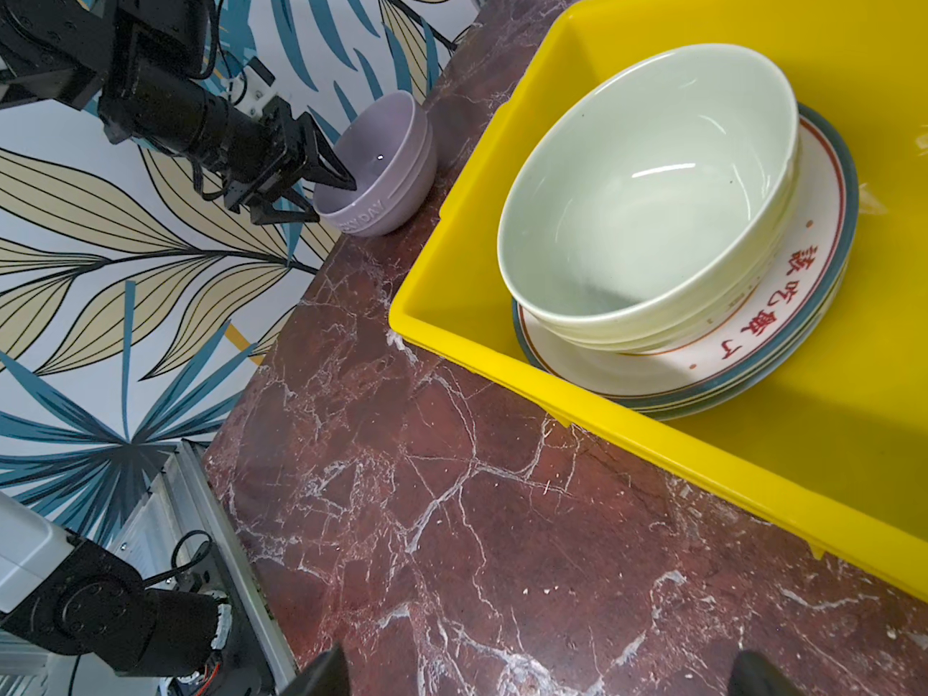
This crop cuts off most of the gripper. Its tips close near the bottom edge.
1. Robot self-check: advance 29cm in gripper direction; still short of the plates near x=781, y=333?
No
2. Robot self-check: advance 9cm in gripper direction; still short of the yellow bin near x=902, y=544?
No
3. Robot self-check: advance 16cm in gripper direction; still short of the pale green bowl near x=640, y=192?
Yes
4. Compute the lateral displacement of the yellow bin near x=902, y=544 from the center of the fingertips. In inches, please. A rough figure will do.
Right: 4in
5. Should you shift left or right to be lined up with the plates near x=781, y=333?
Right
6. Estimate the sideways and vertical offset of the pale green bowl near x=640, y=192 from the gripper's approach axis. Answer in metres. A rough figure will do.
Right: 0.07m, up: 0.06m
